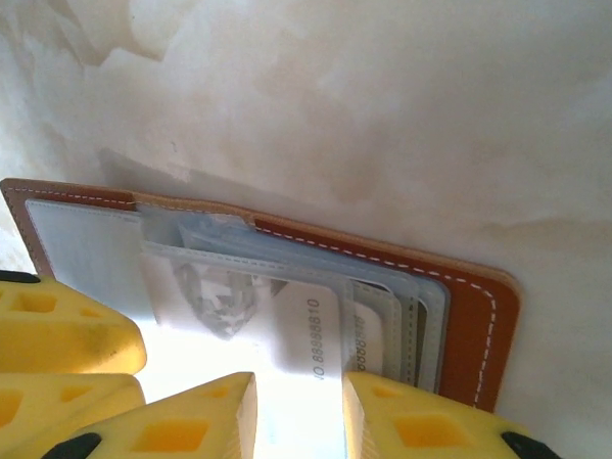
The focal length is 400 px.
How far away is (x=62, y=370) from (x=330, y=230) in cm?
8.2

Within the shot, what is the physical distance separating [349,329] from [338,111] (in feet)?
0.141

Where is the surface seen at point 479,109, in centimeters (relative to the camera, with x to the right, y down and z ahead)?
(2.6, -1.8, 6.2)

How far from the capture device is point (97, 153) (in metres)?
0.127

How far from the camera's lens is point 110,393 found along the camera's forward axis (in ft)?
0.272

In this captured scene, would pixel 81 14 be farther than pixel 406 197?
Yes

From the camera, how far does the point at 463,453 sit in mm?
58

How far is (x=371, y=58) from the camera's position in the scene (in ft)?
0.222

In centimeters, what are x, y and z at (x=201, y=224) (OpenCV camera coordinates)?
(-2.6, -0.1, 10.0)

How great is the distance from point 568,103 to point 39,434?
3.93 inches

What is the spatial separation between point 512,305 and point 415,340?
1.9 cm

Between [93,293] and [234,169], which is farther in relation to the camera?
[93,293]

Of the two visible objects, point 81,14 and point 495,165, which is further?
point 81,14

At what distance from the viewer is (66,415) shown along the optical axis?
0.244 feet

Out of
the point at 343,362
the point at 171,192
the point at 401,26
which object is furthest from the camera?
the point at 171,192

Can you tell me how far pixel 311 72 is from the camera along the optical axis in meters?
0.075

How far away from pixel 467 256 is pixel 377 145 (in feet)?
0.084

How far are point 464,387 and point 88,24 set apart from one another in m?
0.125

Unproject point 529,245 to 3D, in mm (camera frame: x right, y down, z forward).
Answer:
(37, 3, 66)

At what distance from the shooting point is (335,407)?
95 millimetres

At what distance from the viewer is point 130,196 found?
0.372 ft

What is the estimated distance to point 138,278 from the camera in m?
0.116

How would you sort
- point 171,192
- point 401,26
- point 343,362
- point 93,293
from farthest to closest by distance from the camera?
point 93,293
point 171,192
point 343,362
point 401,26
